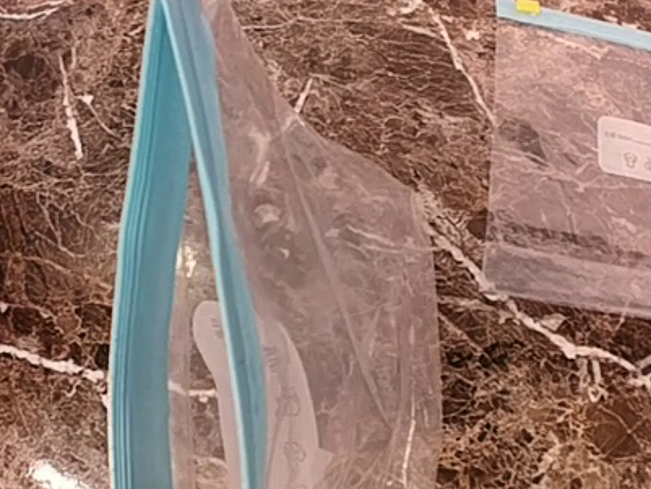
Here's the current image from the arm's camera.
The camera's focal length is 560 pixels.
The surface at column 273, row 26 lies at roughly 31.9 centimetres from the camera.
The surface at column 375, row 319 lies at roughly 25.4 centimetres from the camera.
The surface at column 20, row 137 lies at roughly 31.8 centimetres from the camera.
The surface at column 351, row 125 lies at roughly 29.8 centimetres from the camera.
